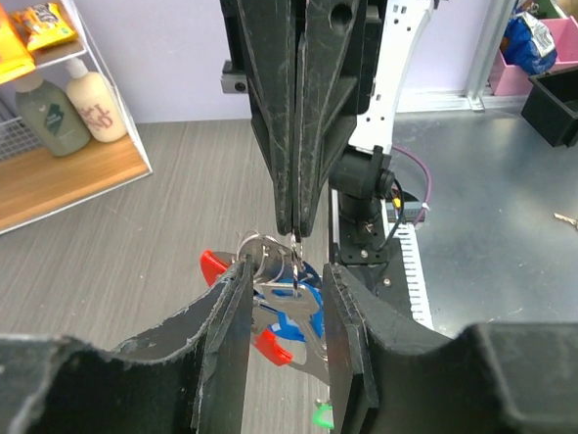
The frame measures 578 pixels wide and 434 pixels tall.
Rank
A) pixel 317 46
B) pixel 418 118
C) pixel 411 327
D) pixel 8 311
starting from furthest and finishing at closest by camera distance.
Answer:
pixel 418 118 > pixel 8 311 > pixel 317 46 > pixel 411 327

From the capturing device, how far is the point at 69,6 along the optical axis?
59.5 cm

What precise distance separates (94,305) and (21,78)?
0.41 metres

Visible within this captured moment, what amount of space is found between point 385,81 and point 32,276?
605mm

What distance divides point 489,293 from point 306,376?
27.6cm

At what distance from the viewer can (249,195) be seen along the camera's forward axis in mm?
676

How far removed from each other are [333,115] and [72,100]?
70.8 cm

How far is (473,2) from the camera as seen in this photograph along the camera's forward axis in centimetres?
64.7

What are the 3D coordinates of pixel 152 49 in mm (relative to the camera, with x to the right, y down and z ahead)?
(-258, -316, 732)

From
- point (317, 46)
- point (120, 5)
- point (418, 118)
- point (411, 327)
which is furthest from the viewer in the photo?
point (418, 118)

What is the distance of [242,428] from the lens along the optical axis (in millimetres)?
450

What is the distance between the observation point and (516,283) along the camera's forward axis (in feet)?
1.72

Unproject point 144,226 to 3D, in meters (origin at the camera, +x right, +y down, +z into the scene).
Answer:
(-0.245, 0.017, 0.655)

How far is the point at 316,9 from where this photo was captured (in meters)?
0.14

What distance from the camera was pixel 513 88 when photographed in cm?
75.1

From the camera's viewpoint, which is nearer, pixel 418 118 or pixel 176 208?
pixel 176 208

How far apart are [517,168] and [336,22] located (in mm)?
638

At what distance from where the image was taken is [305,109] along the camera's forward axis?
142 millimetres

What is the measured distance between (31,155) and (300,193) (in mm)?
828

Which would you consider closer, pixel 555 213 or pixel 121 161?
pixel 555 213

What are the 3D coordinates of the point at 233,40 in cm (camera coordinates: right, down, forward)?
(-2.7, -8.4, 18.5)

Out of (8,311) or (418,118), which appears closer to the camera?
(8,311)

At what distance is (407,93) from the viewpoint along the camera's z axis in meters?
0.79
